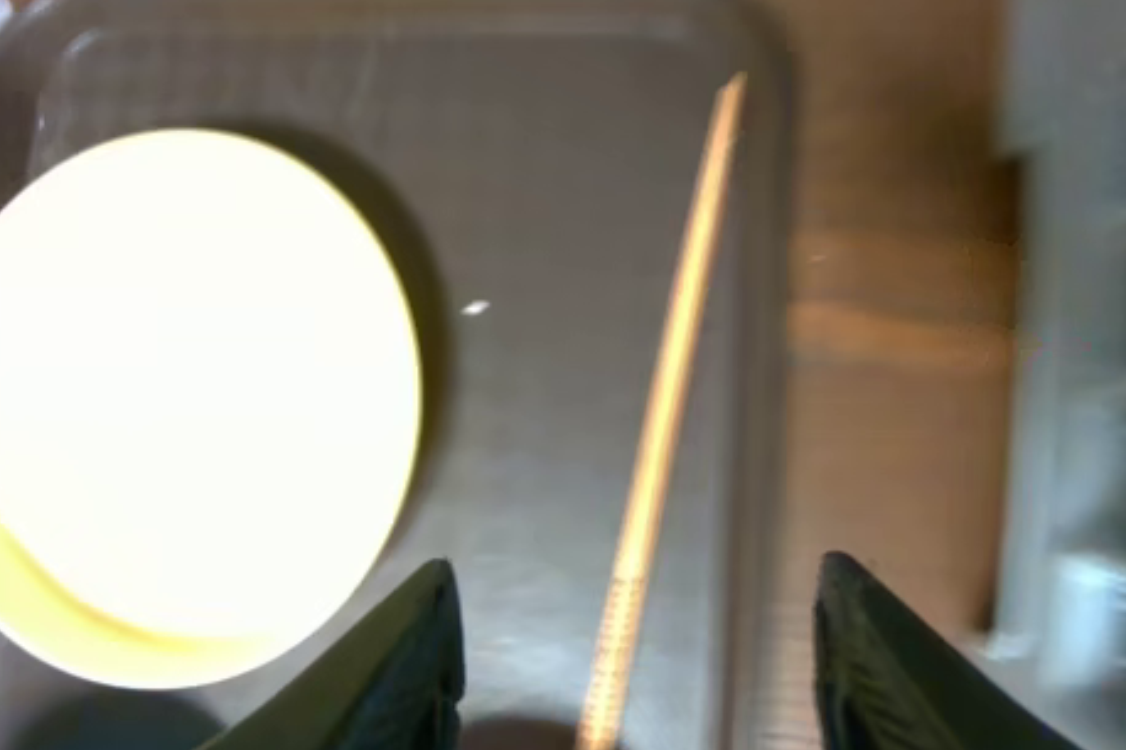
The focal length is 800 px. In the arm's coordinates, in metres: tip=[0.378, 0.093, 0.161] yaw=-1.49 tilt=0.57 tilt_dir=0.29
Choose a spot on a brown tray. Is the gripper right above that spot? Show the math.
Brown tray: pixel (490, 99)
Spot straight below the gripper: (692, 504)
Error right in the image ≈ -0.069 m
Error up in the image ≈ 0.138 m
Image right, in the arm's axes = (cos(yaw), sin(yaw)) = (cos(-1.49), sin(-1.49)) = (0.081, -0.997)
Image up, in the arm's axes = (-sin(yaw), cos(yaw)) = (0.997, 0.081)
Move = error right × image right + error up × image up = -0.069 × (0.081, -0.997) + 0.138 × (0.997, 0.081) = (0.132, 0.080) m
New position = tip + move = (0.378, 0.093) + (0.132, 0.080) = (0.510, 0.173) m
Length of the move = √(0.132² + 0.080²) = 0.154 m
Lined up (within 0.02 m)? 0.154 ≥ 0.02, so no
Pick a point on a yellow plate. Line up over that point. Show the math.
Yellow plate: pixel (168, 409)
Spot straight below the gripper: (692, 504)
Error right in the image ≈ -0.186 m
Error up in the image ≈ 0.030 m
Image right, in the arm's axes = (cos(yaw), sin(yaw)) = (cos(-1.49), sin(-1.49)) = (0.081, -0.997)
Image up, in the arm's axes = (-sin(yaw), cos(yaw)) = (0.997, 0.081)
Move = error right × image right + error up × image up = -0.186 × (0.081, -0.997) + 0.030 × (0.997, 0.081) = (0.015, 0.188) m
New position = tip + move = (0.378, 0.093) + (0.015, 0.188) = (0.393, 0.281) m
Length of the move = √(0.015² + 0.188²) = 0.189 m
Lined up to begin with (within 0.02 m)? 0.189 ≥ 0.02, so no
